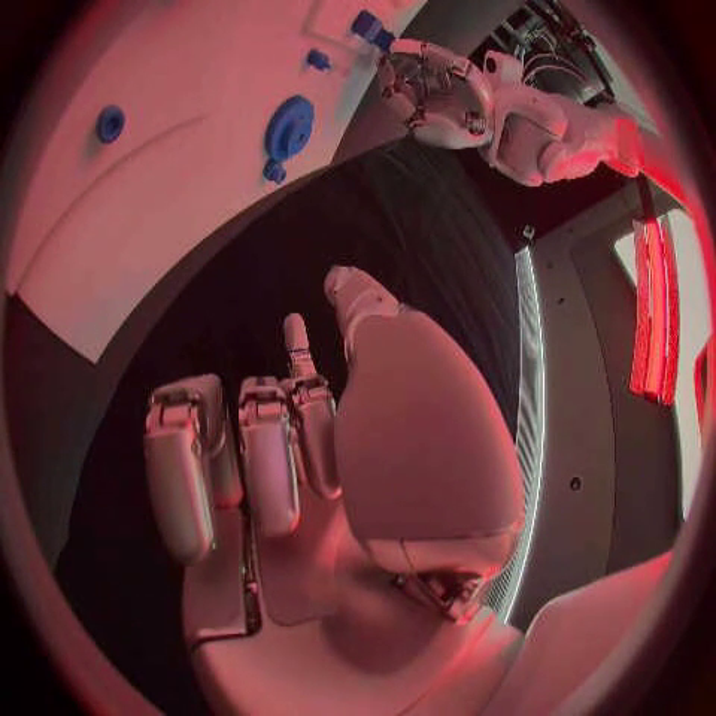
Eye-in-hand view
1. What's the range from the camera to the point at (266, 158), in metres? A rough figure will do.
0.16
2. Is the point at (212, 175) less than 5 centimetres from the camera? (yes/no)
No.
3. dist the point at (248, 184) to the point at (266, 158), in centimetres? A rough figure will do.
3
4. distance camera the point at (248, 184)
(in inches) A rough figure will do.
7
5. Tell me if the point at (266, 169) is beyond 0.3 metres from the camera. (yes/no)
No.
